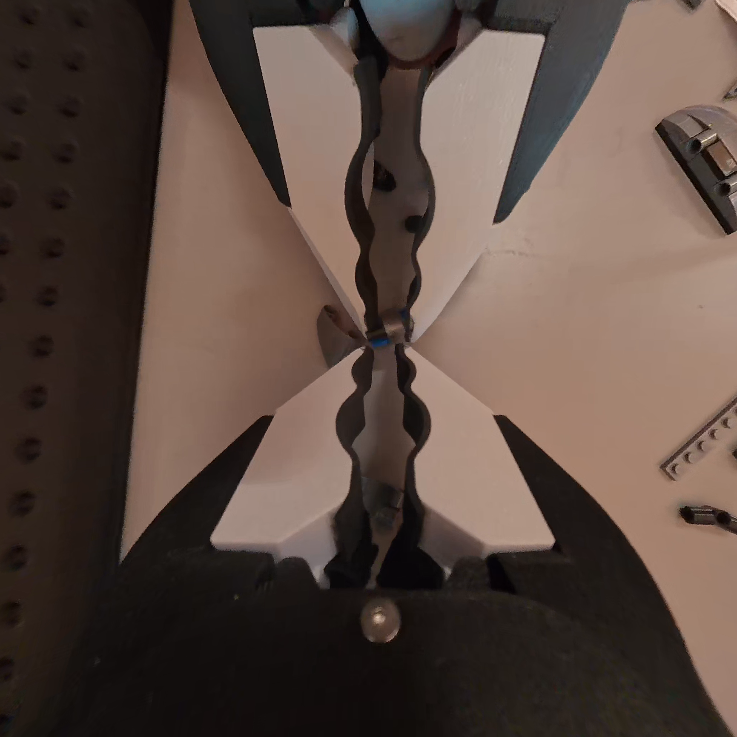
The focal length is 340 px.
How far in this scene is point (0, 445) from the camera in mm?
150

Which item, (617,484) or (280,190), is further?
(617,484)

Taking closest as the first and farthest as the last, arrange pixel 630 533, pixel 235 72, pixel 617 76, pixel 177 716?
pixel 177 716 → pixel 235 72 → pixel 630 533 → pixel 617 76

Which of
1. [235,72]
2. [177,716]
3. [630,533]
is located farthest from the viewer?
[630,533]

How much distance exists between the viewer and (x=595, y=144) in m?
0.171

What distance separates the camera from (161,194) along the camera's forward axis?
18.2cm

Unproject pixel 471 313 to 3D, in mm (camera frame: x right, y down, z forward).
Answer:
(51, -26, 166)

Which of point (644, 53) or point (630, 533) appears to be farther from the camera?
point (644, 53)

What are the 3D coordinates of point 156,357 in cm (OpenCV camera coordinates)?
(-10.2, -0.4, 17.2)

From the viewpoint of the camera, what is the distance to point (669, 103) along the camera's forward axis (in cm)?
17.1

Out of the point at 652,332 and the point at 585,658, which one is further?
the point at 652,332

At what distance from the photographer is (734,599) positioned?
5.60 inches

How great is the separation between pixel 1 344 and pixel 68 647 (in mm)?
130

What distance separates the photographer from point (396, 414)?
16.2 centimetres

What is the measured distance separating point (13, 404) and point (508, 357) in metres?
0.218

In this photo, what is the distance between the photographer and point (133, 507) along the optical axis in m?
0.164

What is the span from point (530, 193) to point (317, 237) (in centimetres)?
11.9

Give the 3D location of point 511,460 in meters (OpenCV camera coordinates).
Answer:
(0.034, 0.022, 0.078)

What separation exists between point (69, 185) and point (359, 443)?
0.173m

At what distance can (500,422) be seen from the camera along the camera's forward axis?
0.090 metres

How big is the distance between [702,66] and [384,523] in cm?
27.7

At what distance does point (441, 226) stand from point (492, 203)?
0.016 metres

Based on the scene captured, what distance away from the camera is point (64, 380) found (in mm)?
153
